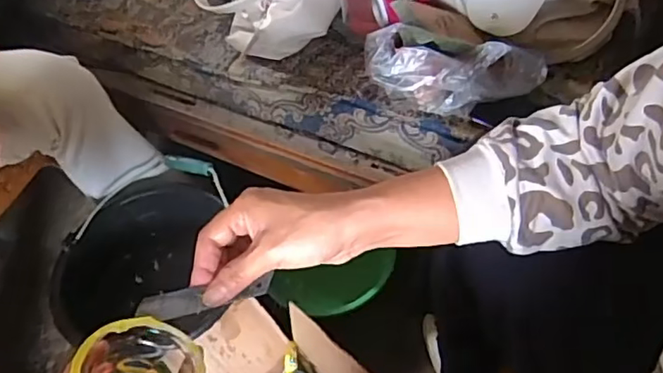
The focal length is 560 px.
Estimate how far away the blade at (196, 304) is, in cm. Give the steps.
Endpoints: (136, 314), (270, 283)
Physical size ≈ 9.8 cm
Size in the image = √((270 - 136)² + (314 - 283)²) = 138 px
Depth = focal length × physical size / size in the image = 560 × 9.8 / 138 = 39.8 cm
